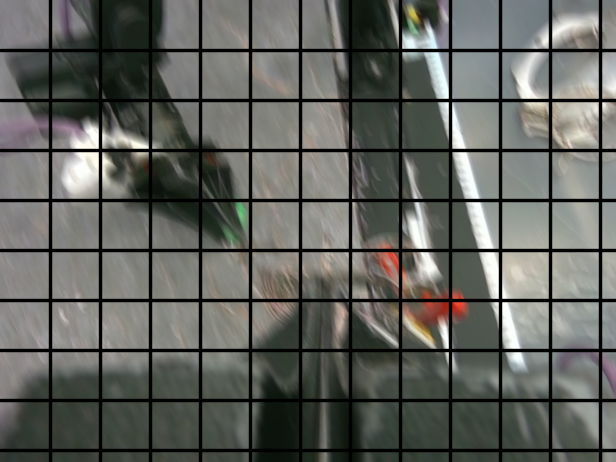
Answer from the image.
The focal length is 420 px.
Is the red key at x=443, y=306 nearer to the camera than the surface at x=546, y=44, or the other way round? red key at x=443, y=306
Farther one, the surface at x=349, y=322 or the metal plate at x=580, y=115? metal plate at x=580, y=115
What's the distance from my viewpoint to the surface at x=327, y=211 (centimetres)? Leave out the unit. 46.8
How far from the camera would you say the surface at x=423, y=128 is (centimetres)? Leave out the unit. 47.9
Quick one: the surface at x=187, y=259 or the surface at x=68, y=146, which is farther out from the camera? surface at x=68, y=146
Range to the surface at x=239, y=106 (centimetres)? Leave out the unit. 55.1
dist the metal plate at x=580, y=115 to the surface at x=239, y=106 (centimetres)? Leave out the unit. 40.6
